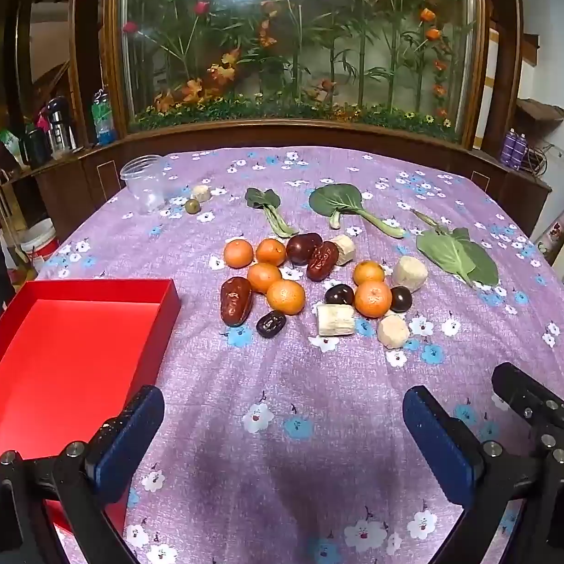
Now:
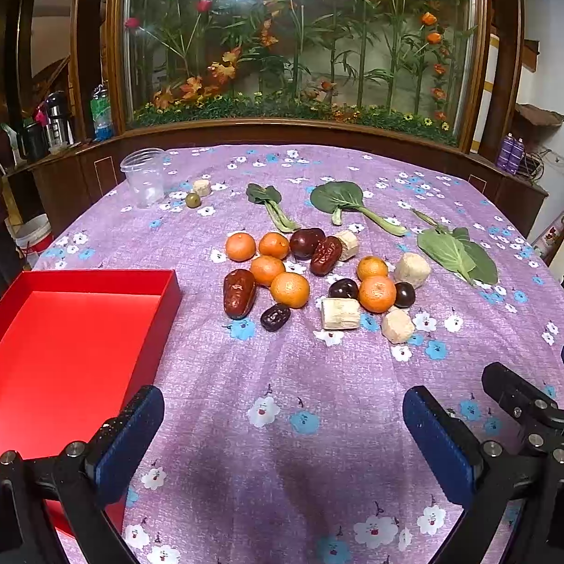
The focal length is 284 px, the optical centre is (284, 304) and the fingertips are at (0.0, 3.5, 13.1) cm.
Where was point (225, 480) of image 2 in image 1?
[221, 484]
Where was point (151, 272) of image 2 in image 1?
[151, 280]
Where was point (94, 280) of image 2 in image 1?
[96, 289]
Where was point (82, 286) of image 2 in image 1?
[84, 294]
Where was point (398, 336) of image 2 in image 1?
[393, 342]
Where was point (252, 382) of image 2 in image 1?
[248, 389]
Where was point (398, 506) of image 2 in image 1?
[389, 511]
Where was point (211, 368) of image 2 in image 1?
[208, 375]
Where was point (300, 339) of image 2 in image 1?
[295, 346]
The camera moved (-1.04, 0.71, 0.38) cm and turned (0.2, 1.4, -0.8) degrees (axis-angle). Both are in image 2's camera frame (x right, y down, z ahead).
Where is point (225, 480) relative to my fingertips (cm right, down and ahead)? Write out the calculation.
Match in image 1: (221, 484)
Lens distortion: too large to triangulate
Depth by eye ≈ 15.4 cm
Right of the camera ≈ -3.8 cm
Down from the camera ≈ 11.4 cm
Offset = (right, down, depth) - fingertips = (-3.8, 11.4, 15.4) - (0.0, 3.5, 13.1) = (-3.8, 7.9, 2.3) cm
If I closed now, would that point be between the fingertips? no
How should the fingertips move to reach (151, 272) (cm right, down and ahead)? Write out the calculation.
Match in image 1: (151, 280)
Lens distortion: too large to triangulate
Depth by eye ≈ 24.8 cm
Right of the camera ≈ -12.6 cm
Down from the camera ≈ -3.0 cm
Offset = (right, down, depth) - fingertips = (-12.6, -3.0, 24.8) - (0.0, 3.5, 13.1) = (-12.6, -6.5, 11.7) cm
If I closed now, would that point be between the fingertips? no
